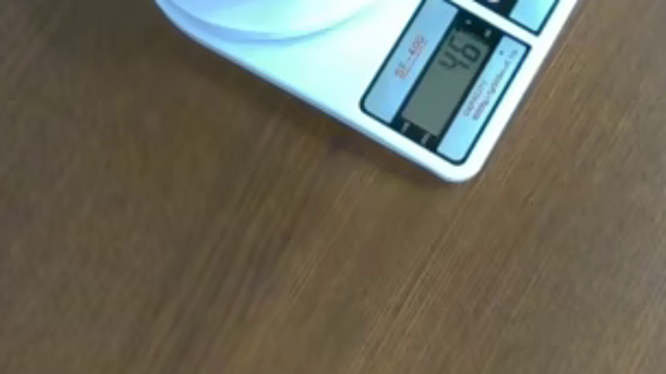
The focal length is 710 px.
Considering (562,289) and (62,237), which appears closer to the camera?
(562,289)

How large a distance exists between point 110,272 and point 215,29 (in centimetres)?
12.6

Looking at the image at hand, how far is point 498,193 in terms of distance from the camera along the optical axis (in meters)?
0.329

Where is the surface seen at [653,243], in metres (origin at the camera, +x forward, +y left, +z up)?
(0.309, -0.148, -0.026)

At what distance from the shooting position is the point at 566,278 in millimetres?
313

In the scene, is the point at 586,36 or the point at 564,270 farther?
the point at 586,36

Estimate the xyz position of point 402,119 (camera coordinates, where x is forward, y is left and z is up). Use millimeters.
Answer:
(326, -33, 31)

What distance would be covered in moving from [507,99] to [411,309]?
10.7 centimetres

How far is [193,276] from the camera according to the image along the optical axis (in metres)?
0.348

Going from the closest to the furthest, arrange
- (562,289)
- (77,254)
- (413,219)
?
1. (562,289)
2. (413,219)
3. (77,254)

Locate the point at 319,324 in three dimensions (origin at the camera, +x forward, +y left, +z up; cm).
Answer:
(33.1, 0.5, -6.4)

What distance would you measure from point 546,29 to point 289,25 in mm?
120

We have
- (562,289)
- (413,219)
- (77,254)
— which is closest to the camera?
(562,289)

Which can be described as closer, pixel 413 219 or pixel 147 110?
pixel 413 219

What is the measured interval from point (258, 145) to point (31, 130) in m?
0.119

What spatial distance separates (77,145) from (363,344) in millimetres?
177

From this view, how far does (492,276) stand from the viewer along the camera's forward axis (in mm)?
320

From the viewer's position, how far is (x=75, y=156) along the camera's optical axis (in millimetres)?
377

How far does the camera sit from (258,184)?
0.353 meters

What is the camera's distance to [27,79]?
1.289 ft

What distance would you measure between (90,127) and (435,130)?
0.580 ft

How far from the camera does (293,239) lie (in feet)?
1.125

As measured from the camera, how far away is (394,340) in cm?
32.2
